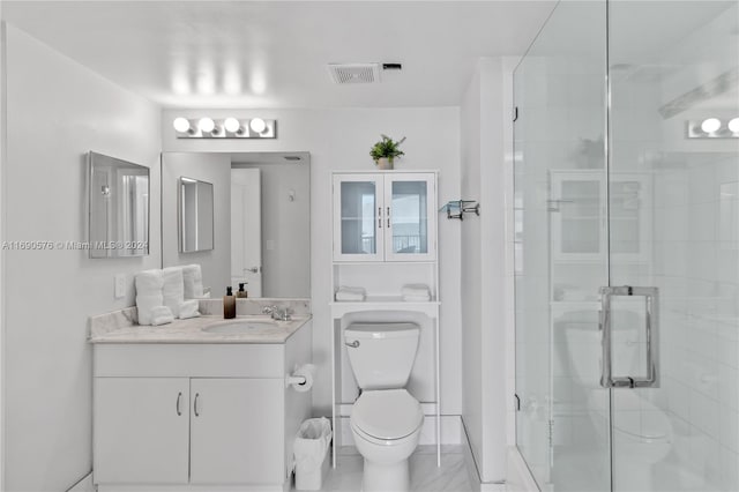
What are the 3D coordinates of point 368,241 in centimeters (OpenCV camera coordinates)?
(0, -3, 296)

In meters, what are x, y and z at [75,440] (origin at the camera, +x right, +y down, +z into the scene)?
(-1.47, 0.97, 2.33)

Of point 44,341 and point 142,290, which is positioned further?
point 142,290

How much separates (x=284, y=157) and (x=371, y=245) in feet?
2.77

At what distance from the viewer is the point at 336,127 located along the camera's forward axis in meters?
3.17

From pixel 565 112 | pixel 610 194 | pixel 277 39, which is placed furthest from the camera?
pixel 277 39

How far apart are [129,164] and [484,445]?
2.50m

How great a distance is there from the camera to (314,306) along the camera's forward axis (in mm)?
3154

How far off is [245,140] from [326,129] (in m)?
0.56

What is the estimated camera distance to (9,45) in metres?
1.92

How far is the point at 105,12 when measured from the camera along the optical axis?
1.84m

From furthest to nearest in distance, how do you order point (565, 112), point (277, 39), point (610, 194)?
point (277, 39) > point (565, 112) > point (610, 194)

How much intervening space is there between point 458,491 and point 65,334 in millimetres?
2194

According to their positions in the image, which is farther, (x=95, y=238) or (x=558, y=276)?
(x=95, y=238)

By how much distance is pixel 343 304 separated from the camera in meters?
2.92

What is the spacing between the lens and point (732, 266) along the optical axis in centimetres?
99

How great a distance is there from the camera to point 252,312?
3137mm

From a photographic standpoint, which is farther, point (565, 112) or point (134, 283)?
point (134, 283)

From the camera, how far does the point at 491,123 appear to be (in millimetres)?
2318

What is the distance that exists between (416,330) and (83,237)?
6.31 feet

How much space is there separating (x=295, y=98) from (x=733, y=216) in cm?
249

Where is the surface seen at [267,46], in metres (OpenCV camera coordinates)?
(-0.48, -0.93, 2.17)

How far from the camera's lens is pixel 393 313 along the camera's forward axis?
124 inches
